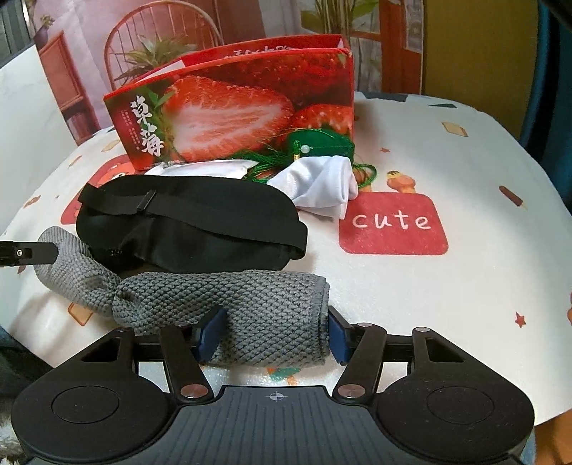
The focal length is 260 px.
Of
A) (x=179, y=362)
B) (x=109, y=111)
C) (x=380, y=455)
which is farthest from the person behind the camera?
(x=109, y=111)

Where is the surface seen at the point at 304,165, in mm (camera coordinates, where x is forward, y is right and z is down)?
(225, 28, -74)

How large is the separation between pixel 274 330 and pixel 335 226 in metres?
0.12

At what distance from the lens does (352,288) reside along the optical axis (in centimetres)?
18.3

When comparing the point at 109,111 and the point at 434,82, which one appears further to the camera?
the point at 434,82

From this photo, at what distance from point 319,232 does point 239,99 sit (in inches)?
6.40

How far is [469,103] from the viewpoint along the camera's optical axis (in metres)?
0.45

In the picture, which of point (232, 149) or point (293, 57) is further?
point (232, 149)

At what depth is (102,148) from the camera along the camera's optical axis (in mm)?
480

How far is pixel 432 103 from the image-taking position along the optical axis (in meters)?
0.42

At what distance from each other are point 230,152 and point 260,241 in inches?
7.20

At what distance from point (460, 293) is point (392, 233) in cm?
7.7

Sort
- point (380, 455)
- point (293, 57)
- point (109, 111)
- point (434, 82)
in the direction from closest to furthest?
point (380, 455), point (293, 57), point (109, 111), point (434, 82)

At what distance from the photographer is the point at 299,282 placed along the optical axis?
5.37 inches

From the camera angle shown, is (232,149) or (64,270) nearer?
(64,270)

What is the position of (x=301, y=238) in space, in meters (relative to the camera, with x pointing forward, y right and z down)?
(0.165, 0.018, -0.007)

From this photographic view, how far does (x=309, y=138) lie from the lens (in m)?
0.23

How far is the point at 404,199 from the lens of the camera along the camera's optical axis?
0.23 metres

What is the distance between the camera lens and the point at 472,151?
27.9 centimetres

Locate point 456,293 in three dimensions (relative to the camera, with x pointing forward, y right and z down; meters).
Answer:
(0.163, 0.136, 0.032)

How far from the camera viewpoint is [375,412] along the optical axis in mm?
48

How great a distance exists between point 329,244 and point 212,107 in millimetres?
195

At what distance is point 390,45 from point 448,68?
15.8cm
